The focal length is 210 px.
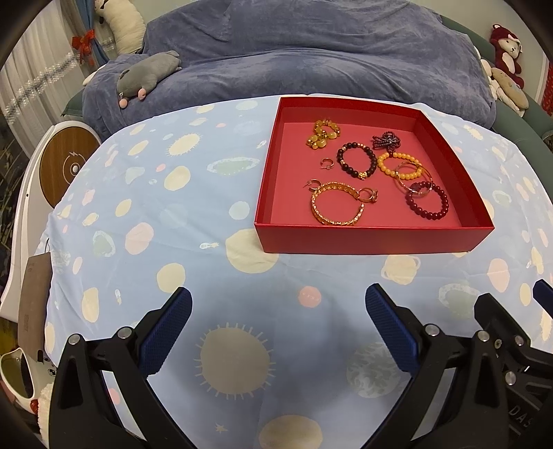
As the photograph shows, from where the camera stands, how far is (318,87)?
70.1 centimetres

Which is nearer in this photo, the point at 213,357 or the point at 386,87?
the point at 213,357

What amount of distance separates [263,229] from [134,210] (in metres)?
0.214

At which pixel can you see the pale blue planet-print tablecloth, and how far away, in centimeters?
(156, 207), 25.1 centimeters

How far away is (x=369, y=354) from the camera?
5.47 inches

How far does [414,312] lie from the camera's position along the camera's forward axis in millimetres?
152

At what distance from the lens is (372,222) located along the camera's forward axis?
8.17 inches

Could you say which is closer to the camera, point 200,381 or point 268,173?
point 200,381

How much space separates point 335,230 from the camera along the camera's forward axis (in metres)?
0.156

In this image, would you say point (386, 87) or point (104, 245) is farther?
point (386, 87)

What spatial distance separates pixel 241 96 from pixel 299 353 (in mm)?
872

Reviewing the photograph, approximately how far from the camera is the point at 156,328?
0.214ft

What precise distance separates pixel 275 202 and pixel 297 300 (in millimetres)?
109

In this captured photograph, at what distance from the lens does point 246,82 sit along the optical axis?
2.321ft

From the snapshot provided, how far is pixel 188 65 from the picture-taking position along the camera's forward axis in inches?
38.01

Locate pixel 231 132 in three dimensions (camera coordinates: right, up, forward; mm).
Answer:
(-78, 157, 333)

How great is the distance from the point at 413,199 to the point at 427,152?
121mm

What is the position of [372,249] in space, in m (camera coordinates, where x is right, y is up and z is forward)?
(0.086, -0.022, 0.177)
